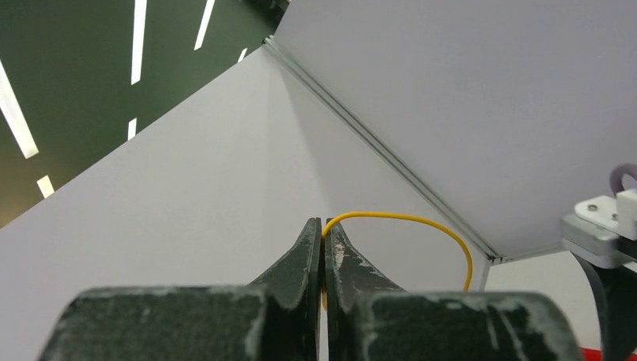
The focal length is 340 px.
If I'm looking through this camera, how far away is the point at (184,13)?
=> Close to 125.5 in.
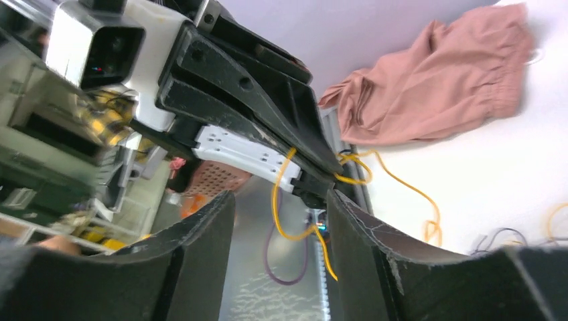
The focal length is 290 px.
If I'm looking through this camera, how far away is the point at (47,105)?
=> Close to 151.5 in.
